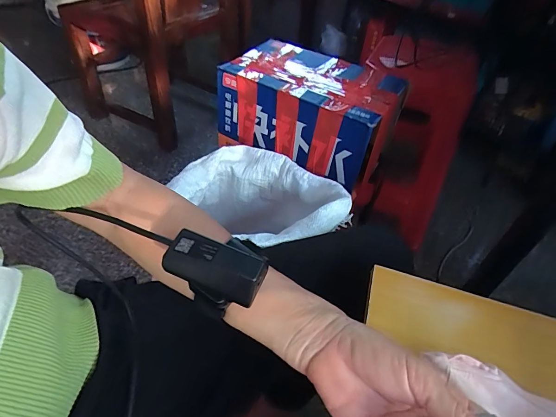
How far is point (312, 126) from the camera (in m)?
0.652
